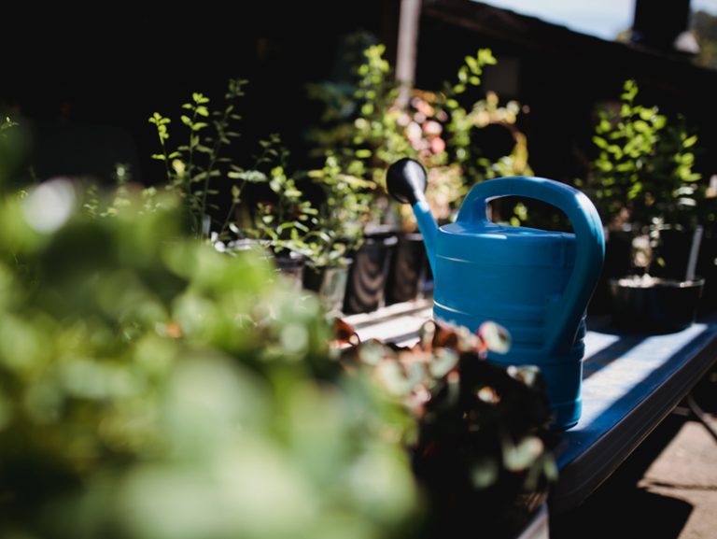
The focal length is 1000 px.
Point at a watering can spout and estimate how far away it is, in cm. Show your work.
Location: (413, 194)
Edge pixels: (399, 160), (434, 274)
Size in pixels = sqrt((434 - 399)**2 + (274 - 160)**2) = 119 px
Real size ~ 16.7 cm
Distance = focal length * real size / size in pixels = 1000 * 16.7 / 119 = 140.3 cm
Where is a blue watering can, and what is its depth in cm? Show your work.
Location: (515, 275)
Edge pixels: (409, 159), (581, 405)
Size in pixels = sqrt((581 - 409)**2 + (405 - 159)**2) = 300 px
Real size ~ 35.9 cm
Distance = focal length * real size / size in pixels = 1000 * 35.9 / 300 = 119.7 cm
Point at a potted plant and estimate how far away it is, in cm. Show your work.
Location: (419, 140)
Edge pixels: (400, 301), (423, 92)
Size in pixels = sqrt((423 - 400)**2 + (301 - 92)**2) = 210 px
Real size ~ 51.3 cm
Distance = focal length * real size / size in pixels = 1000 * 51.3 / 210 = 244.3 cm
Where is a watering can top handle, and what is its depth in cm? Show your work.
Location: (583, 244)
Edge pixels: (517, 177), (584, 309)
Size in pixels = sqrt((584 - 517)**2 + (309 - 177)**2) = 148 px
Real size ~ 17.2 cm
Distance = focal length * real size / size in pixels = 1000 * 17.2 / 148 = 116.2 cm
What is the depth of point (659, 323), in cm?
178.6
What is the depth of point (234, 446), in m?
0.781
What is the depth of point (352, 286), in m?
1.922
